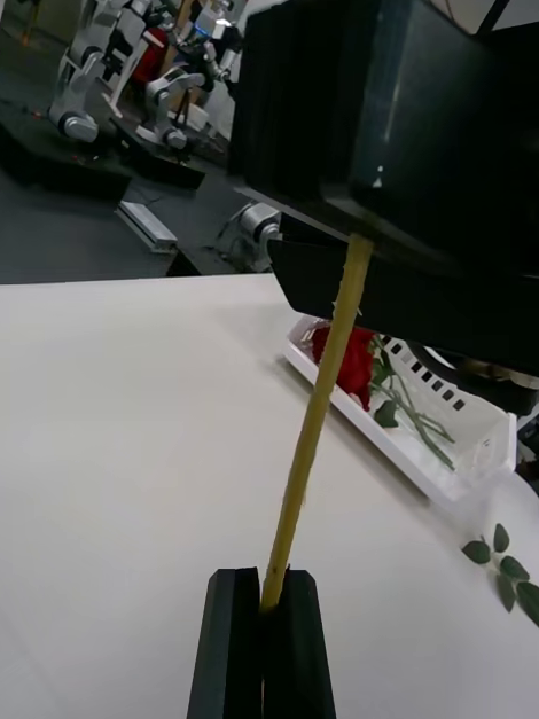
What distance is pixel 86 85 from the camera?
2.307 metres

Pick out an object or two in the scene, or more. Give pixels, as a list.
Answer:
- deep-red rose (350, 354)

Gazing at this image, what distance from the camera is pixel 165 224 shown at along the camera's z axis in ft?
9.525

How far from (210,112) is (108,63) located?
3.912 m

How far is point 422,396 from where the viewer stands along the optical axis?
2.728 feet

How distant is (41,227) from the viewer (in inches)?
81.00

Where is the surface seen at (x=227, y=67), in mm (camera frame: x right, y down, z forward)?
(-308, -2153, 3264)

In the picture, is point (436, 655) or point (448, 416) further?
point (448, 416)

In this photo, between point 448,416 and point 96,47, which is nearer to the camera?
point 448,416

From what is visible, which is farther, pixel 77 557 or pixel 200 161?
pixel 200 161

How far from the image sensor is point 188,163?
3.766 metres

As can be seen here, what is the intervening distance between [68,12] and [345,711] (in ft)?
18.908

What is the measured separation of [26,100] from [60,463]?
3066 mm

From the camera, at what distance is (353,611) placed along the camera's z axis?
1.331 feet

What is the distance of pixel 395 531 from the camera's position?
53.4 centimetres

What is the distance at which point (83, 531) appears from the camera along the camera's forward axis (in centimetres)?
32.1

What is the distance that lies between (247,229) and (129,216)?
89.1 centimetres

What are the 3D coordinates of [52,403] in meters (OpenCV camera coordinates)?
(-0.191, 0.038, 0.392)
